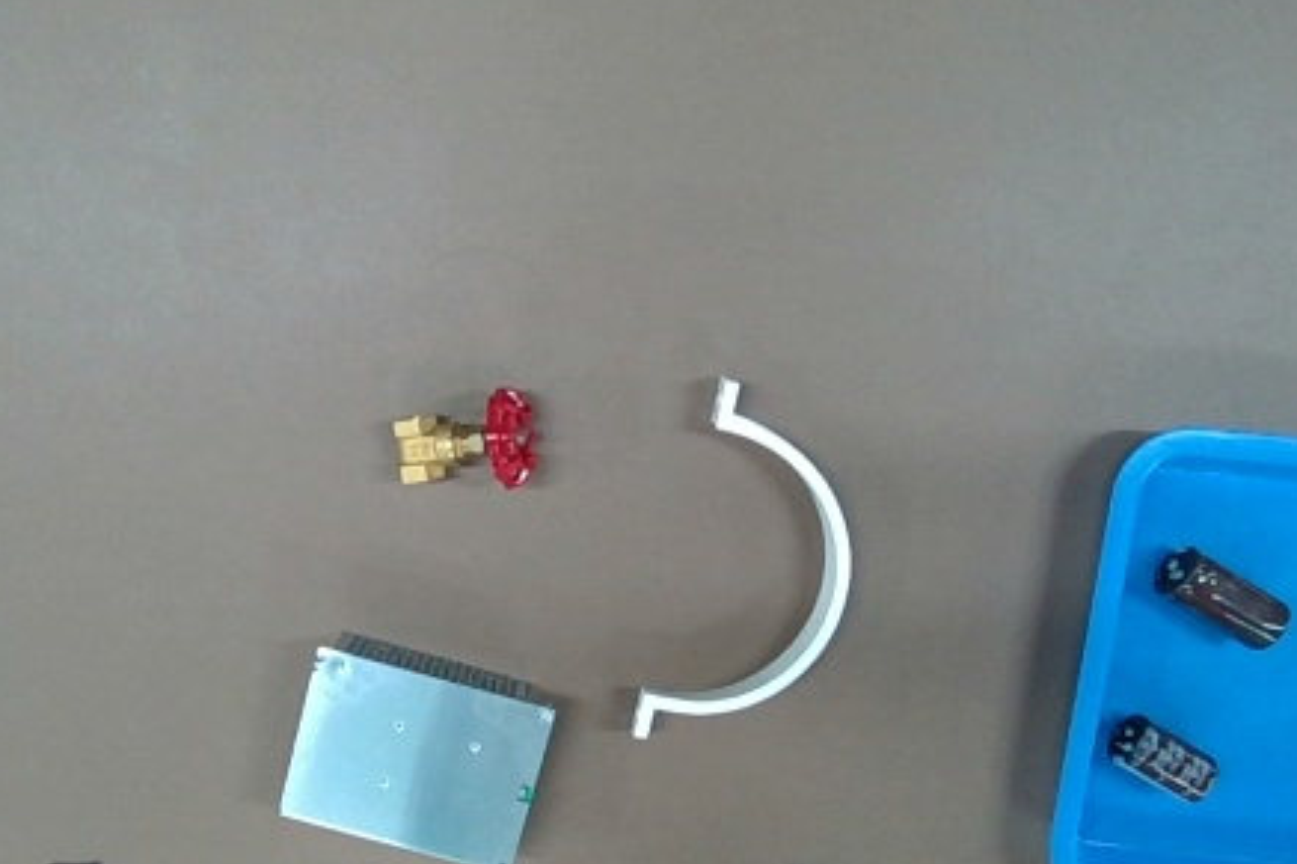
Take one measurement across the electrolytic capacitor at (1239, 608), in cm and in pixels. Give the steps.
Physical size ≈ 7.0 cm
Edge pixels: (1162, 561), (1284, 635)
Apparent size = √((1284 - 1162)² + (635 - 561)²) = 143 px
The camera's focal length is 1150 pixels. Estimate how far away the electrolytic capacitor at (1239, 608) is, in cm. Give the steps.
Distance = focal length × physical size / apparent size = 1150 × 7.0 / 143 = 56.3 cm
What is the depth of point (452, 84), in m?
0.597
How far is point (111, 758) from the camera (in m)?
0.658
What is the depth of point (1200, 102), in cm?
58.6
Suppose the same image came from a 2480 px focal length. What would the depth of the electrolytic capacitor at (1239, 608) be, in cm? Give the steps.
Distance = focal length × physical size / apparent size = 2480 × 7.0 / 143 = 121.4 cm
